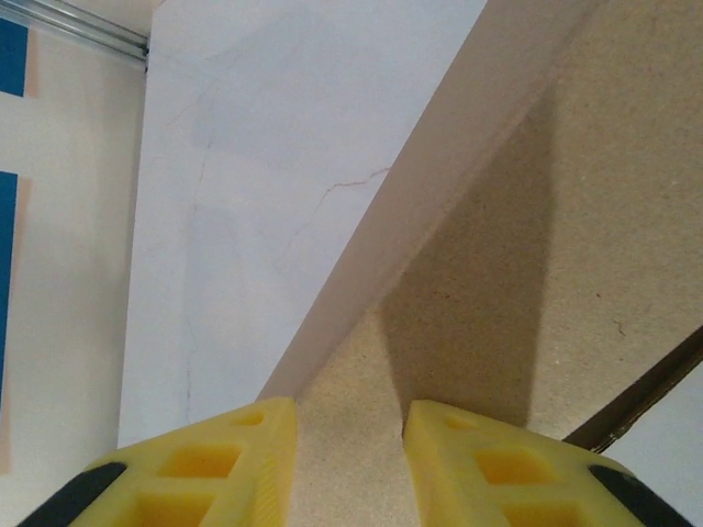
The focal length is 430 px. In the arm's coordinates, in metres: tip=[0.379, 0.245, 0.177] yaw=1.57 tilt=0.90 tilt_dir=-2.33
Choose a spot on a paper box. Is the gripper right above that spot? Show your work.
Paper box: pixel (527, 275)
Where the gripper would land: (355, 417)
Error right in the picture ≈ 0.035 m
Error up in the picture ≈ 0.031 m
Picture right, in the arm's axes = (cos(yaw), sin(yaw)) = (cos(1.57), sin(1.57)) = (0.001, 1.000)
Picture up, in the arm's axes = (-sin(yaw), cos(yaw)) = (-1.000, 0.001)
Move = error right × picture right + error up × picture up = 0.035 × (0.001, 1.000) + 0.031 × (-1.000, 0.001) = (-0.031, 0.035) m
New position = tip + move = (0.379, 0.245) + (-0.031, 0.035) = (0.348, 0.280) m
Length of the move = √((-0.031)² + 0.035²) = 0.047 m
Lined up (within 0.02 m)? 0.047 ≥ 0.02, so no
